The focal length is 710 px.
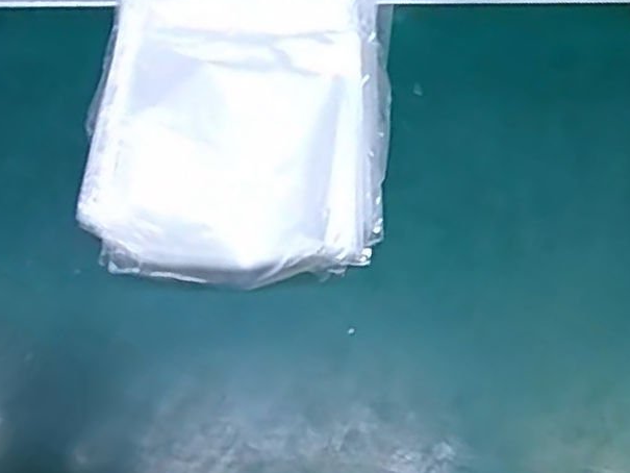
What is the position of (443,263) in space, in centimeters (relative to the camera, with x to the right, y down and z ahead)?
(6.0, 1.2, 34.0)

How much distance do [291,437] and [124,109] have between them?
0.578 ft

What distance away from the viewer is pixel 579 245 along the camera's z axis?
340mm

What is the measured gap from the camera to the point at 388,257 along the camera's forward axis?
340 mm

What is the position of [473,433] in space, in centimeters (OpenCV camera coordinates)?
(6.7, 8.2, 31.3)

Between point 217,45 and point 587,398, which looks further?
point 217,45

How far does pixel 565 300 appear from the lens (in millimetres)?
331

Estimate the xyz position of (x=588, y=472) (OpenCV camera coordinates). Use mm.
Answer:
(113, 96, 306)

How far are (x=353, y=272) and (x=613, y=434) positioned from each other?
12.9cm

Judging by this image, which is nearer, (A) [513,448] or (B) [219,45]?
(A) [513,448]

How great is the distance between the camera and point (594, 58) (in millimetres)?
380

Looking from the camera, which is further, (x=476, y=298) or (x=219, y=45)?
(x=219, y=45)

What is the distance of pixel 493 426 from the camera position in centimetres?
31.3

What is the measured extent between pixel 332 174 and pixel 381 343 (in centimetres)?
8.1

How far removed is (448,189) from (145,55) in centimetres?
17.2

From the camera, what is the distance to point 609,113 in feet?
1.207

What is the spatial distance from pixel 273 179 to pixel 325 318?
0.071 m

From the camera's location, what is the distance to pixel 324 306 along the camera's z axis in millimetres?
333

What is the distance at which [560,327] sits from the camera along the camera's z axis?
328mm

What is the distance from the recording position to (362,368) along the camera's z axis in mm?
325

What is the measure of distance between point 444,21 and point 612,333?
185mm
